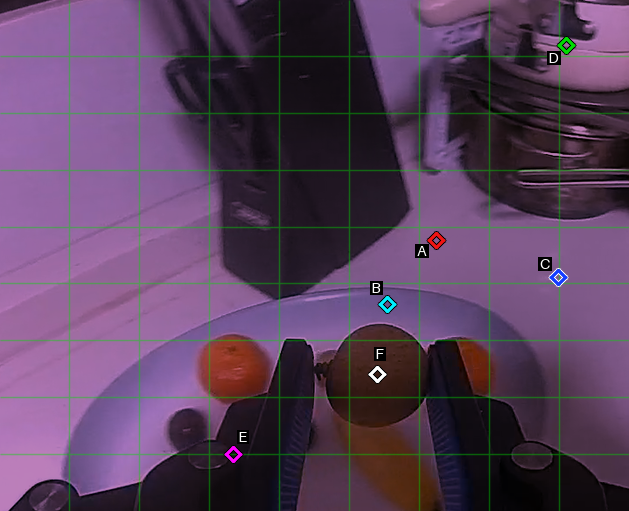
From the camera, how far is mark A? It's 49.4 cm away.
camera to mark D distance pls Estimated at 42.1 cm.
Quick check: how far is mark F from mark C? They're about 38.1 cm apart.
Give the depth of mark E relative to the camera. Somewhere near 8.2 cm.
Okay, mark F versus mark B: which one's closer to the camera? Mark F is the nearer one.
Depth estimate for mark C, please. Looks like 43.7 cm.
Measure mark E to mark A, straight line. approx 43.3 cm
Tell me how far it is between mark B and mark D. Around 28.5 cm, point to point.
